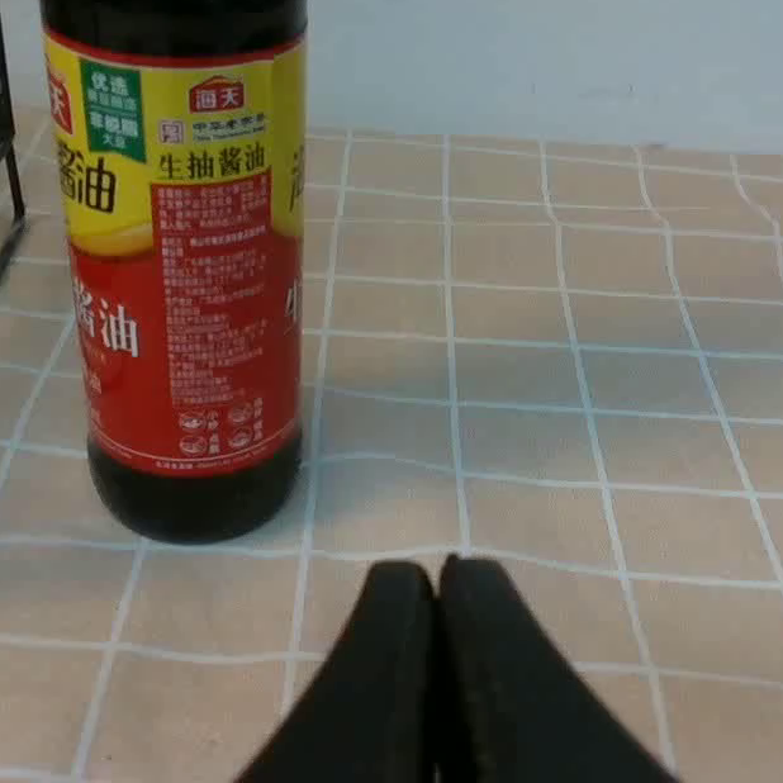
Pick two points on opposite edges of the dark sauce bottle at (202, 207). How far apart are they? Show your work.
Actual size: about 6.3 cm
Endpoints: (63, 207), (302, 207)
Size in the image = 302 - 63 = 239 px
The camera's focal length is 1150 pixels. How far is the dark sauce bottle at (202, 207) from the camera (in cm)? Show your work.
Depth = focal length * actual size / size in the image = 1150 * 6.3 / 239 = 30.3 cm
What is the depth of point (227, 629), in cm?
34.8
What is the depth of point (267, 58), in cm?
27.6
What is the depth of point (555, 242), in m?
0.548
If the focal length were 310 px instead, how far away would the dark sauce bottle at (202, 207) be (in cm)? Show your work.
Depth = focal length * actual size / size in the image = 310 * 6.3 / 239 = 8.2 cm
